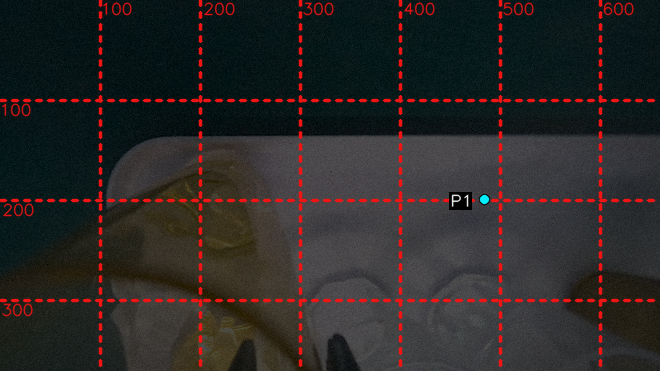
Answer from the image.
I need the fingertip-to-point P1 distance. Distance is 17.4 centimeters.
